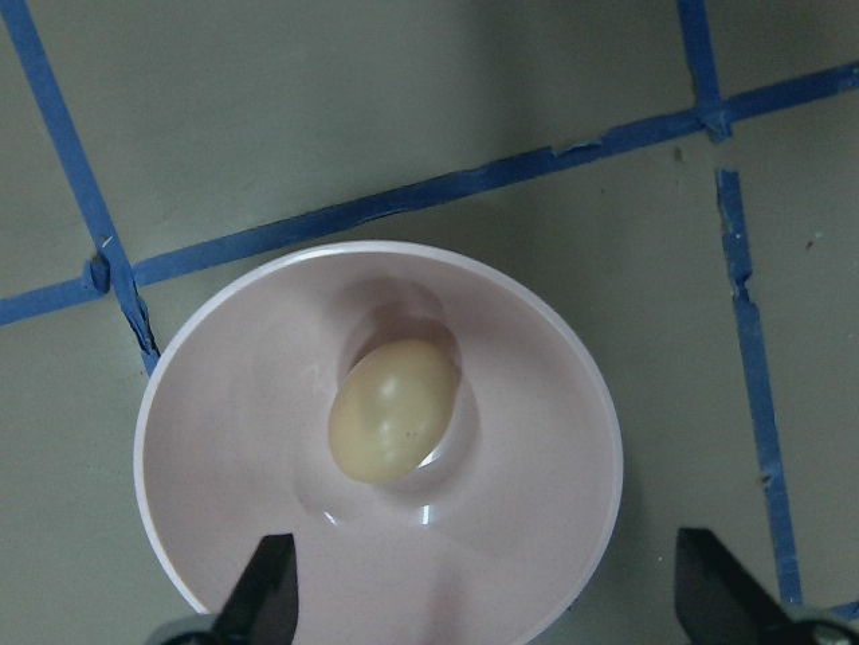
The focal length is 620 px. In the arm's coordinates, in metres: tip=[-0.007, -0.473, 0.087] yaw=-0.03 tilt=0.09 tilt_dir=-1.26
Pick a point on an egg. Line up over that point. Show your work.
Egg: pixel (392, 409)
Where the gripper would land: (458, 423)
Error right in the image ≈ -0.025 m
Error up in the image ≈ 0.018 m
Image right, in the arm's axes = (cos(yaw), sin(yaw)) = (cos(-0.03), sin(-0.03)) = (1.000, -0.030)
Image up, in the arm's axes = (-sin(yaw), cos(yaw)) = (0.030, 1.000)
Move = error right · image right + error up · image up = -0.025 · (1.000, -0.030) + 0.018 · (0.030, 1.000) = (-0.024, 0.019) m
New position = tip + move = (-0.007, -0.473) + (-0.024, 0.019) = (-0.031, -0.454) m
Length of the move = √((-0.024)² + 0.019²) = 0.031 m
Lined up to begin with (within 0.02 m)? 0.031 ≥ 0.02, so no
